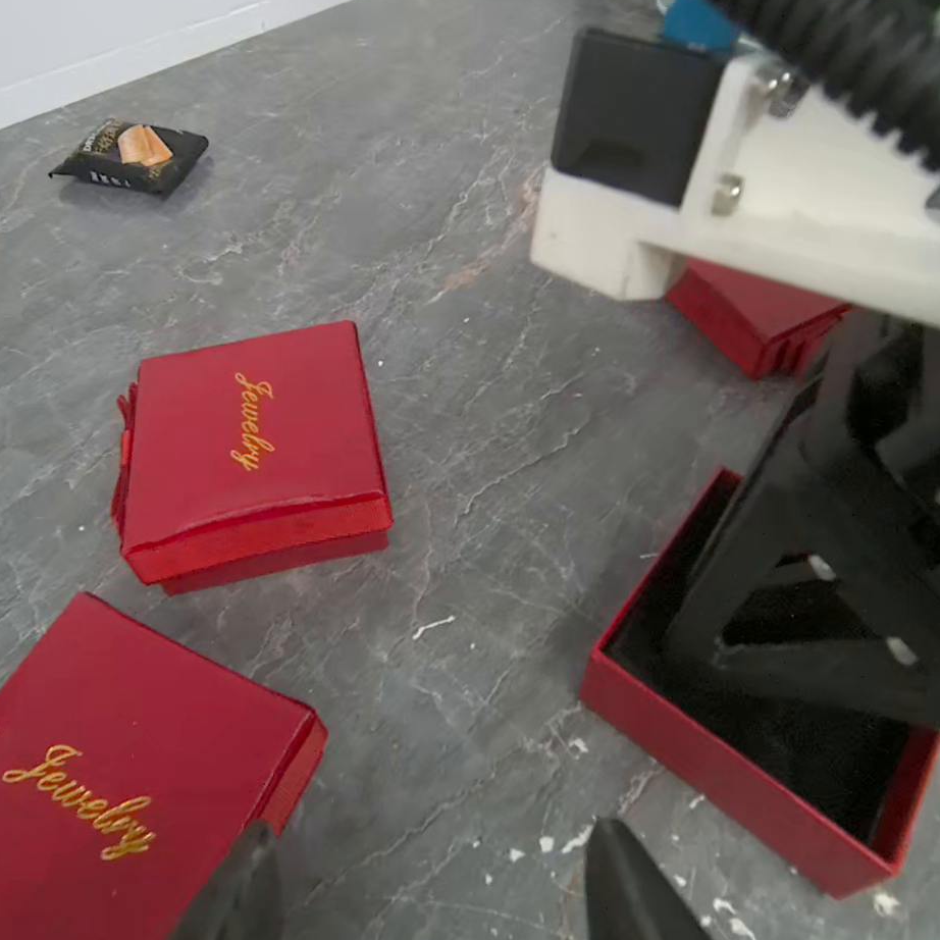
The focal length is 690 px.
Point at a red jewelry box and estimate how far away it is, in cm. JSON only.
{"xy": [249, 483], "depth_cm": 22.7}
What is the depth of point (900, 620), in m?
0.127
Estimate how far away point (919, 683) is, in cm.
13.7
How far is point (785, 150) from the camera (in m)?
0.117
